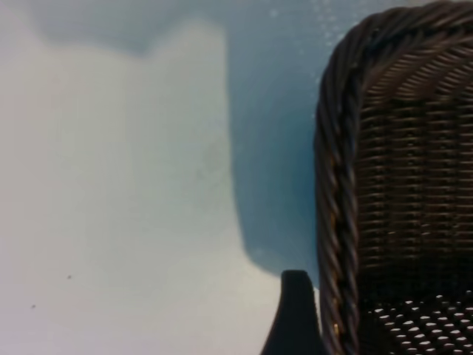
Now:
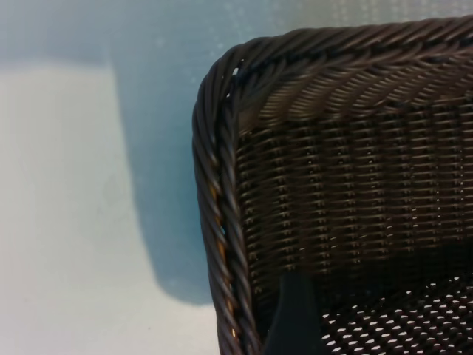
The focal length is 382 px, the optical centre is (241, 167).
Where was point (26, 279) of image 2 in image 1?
[131, 232]
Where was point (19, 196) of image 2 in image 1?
[131, 154]
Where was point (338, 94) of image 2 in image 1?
[455, 74]
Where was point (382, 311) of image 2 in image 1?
[470, 306]
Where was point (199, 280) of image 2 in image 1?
[284, 252]
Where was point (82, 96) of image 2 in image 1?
[193, 63]
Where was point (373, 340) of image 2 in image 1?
[458, 334]
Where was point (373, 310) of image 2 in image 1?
[460, 304]
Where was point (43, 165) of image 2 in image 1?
[154, 126]
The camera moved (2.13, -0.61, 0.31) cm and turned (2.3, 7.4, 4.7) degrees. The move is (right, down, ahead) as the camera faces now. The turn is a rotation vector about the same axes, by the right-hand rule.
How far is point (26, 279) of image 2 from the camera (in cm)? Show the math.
In image 1: (131, 232)
Lens distortion: small
With the camera's turn undone = (131, 232) rotated by (-2.3, -7.4, -4.7) degrees = (81, 263)
Shift in x = 81 − 26 = 55 px
Pixels from centre = 81 − 241 = -160 px
Depth = (focal length × move right − pixels from centre × move ahead) ÷ shift = (382 × 2.13 − (-160) × 0.31) ÷ 55 = (813.66 − (-49.6)) ÷ 55 = 863.26 ÷ 55 = 15.7 cm
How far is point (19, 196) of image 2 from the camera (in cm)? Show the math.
In image 1: (131, 154)
Lens distortion: small
With the camera's turn undone = (131, 154) rotated by (-2.3, -7.4, -4.7) degrees = (75, 181)
Shift in x = 75 − 19 = 56 px
Pixels from centre = 75 − 241 = -166 px
Depth = (focal length × move right − pixels from centre × move ahead) ÷ shift = (382 × 2.13 − (-166) × 0.31) ÷ 56 = (813.66 − (-51.46)) ÷ 56 = 865.12 ÷ 56 = 15.4 cm
